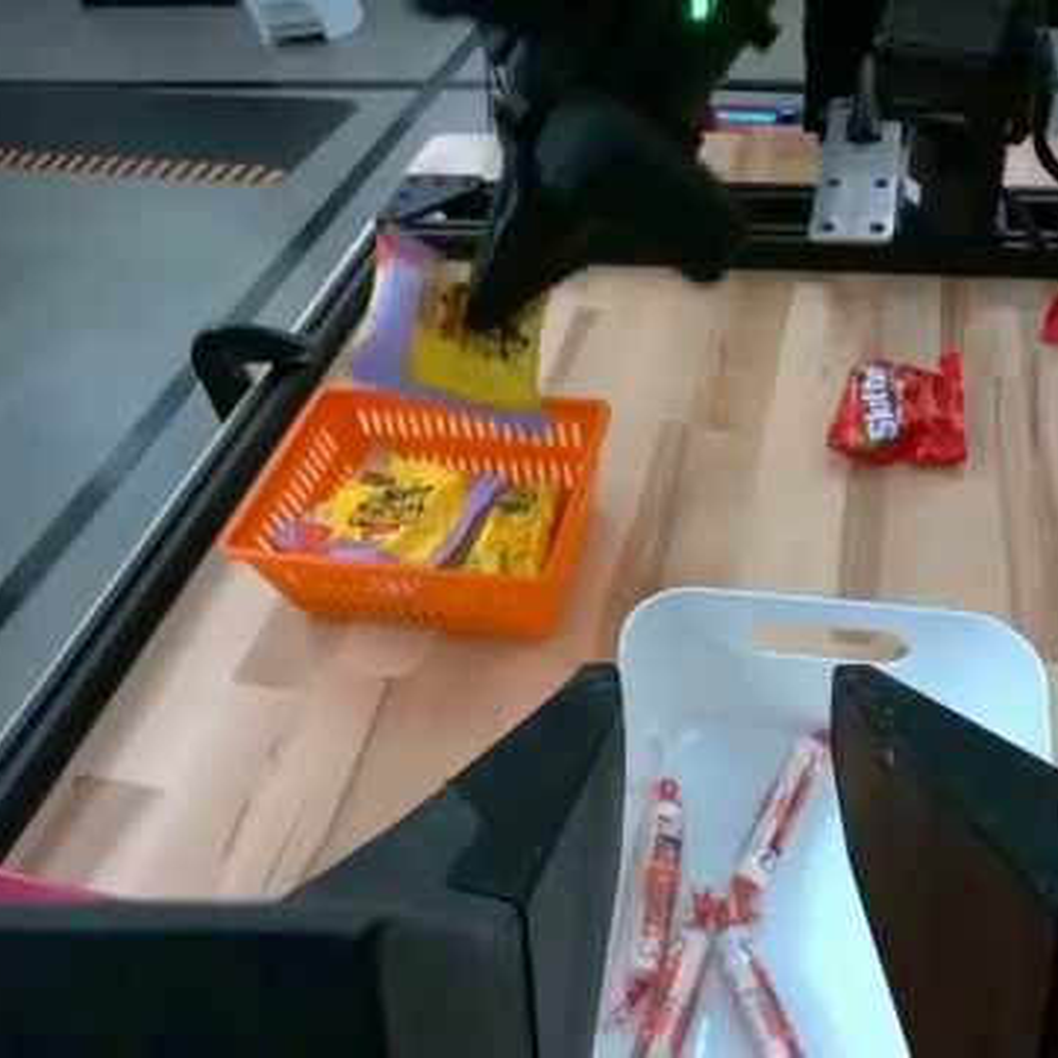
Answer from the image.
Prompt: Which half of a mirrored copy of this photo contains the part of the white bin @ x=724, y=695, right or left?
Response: left

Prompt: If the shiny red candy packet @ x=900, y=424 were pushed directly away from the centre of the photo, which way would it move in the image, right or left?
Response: right

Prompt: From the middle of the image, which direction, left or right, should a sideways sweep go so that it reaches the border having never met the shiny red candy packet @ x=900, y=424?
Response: left

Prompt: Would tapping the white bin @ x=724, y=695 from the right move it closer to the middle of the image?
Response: yes

